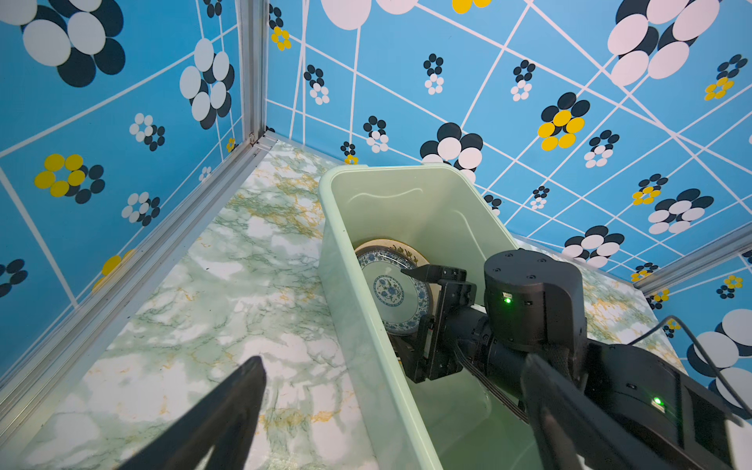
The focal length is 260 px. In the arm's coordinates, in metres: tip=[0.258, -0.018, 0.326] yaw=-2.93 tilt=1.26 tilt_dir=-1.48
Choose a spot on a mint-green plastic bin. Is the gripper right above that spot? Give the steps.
Mint-green plastic bin: at (364, 193)
Where the gripper would land: (288, 454)
Error right in the picture ≈ 0.022 m
Error up in the picture ≈ 0.273 m
Picture right, in the arm's axes = (cos(yaw), sin(yaw)) = (cos(-2.93), sin(-2.93)) = (-0.978, -0.210)
Picture up, in the arm's axes = (-sin(yaw), cos(yaw)) = (0.210, -0.978)
Move = error right · picture right + error up · picture up = 0.022 · (-0.978, -0.210) + 0.273 · (0.210, -0.978) = (0.036, -0.272) m
Target = tip + move = (0.258, -0.018) + (0.036, -0.272) = (0.294, -0.290) m
Length of the move = √(0.036² + (-0.272)²) = 0.274 m
Lined up (within 0.02 m)? 0.274 ≥ 0.02, so no
